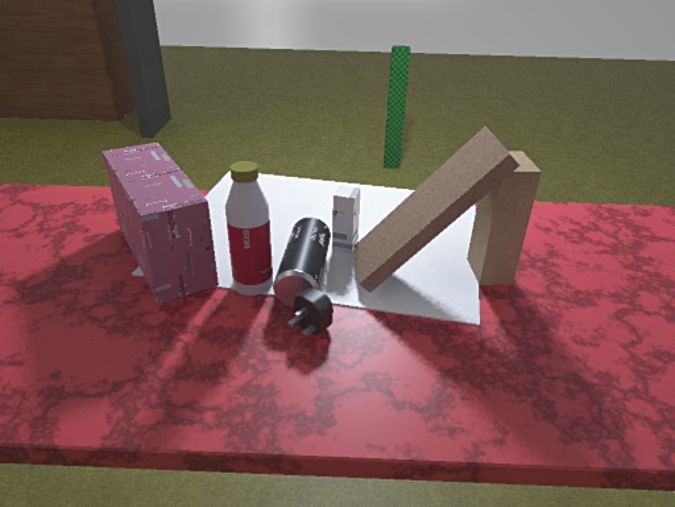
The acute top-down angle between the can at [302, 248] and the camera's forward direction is 5°.
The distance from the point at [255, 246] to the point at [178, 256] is 8.9 cm.
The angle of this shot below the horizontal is 33°.
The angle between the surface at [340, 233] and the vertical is 0°.
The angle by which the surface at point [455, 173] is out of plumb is 42°.
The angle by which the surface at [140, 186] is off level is 0°.
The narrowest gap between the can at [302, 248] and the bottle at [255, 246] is 1.0 cm.
